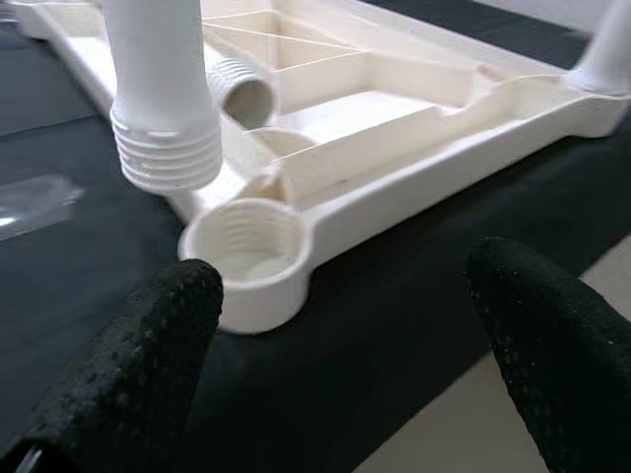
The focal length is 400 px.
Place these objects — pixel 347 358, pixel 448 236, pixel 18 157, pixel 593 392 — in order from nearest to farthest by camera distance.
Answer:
pixel 593 392, pixel 347 358, pixel 448 236, pixel 18 157

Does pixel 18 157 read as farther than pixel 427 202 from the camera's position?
Yes

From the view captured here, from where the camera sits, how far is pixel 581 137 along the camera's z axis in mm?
327

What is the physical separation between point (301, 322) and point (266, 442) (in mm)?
56

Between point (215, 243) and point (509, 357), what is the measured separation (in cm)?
13.7

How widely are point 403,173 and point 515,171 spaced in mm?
126

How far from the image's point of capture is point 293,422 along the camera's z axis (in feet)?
0.618

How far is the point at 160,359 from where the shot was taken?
0.067 m

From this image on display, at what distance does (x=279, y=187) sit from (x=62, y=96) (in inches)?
10.74

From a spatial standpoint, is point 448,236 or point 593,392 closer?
point 593,392

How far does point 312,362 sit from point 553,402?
127 millimetres

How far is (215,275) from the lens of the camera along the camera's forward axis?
0.320ft

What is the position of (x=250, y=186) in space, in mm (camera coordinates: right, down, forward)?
(-35, -25, 200)

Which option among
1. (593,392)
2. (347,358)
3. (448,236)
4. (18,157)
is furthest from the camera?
(18,157)

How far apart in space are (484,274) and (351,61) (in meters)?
0.340

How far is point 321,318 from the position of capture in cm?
19.3

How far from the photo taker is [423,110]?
0.253 m

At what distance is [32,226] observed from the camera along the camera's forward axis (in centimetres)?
23.0

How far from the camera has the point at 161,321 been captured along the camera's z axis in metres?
0.069

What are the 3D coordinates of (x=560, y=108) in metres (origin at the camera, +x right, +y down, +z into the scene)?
(0.171, -0.092, 0.284)

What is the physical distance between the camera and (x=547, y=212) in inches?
10.57

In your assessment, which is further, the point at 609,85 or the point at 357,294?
the point at 609,85

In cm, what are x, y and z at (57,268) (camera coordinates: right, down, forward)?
(-13.8, 1.6, 20.8)
